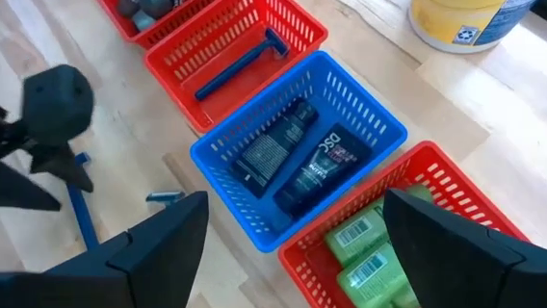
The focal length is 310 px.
<question>how far away is the blue razor seen at (242, 61) from the camera in this shot
Measure in centimeters. Use a full sentence.</question>
<answer>From the viewpoint of this photo, the blue razor seen at (242, 61) is 34.4 cm away.</answer>
<question>camera to the blue basket seen at (299, 156) distance pls
Measure in centimeters. Use a full sentence.</question>
<answer>Measured from the camera, the blue basket seen at (299, 156) is 31.2 cm away.</answer>
<question>Between the point at (69, 18) and the point at (516, 55), which is nearer the lens? Use a full sentence.</question>
<answer>Between the point at (516, 55) and the point at (69, 18), the one that comes first in depth is the point at (516, 55).</answer>
<question>I want to know how far the point at (467, 4) is from the camera. Measure in centimeters. Use a full sentence.</question>
<answer>From the look of it, the point at (467, 4) is 26.8 cm from the camera.</answer>
<question>Please compare the point at (33, 222) and the point at (9, 40) and say which is nearer to the camera. Use a full sentence.</question>
<answer>Between the point at (9, 40) and the point at (33, 222), the nearer to the camera turns out to be the point at (33, 222).</answer>
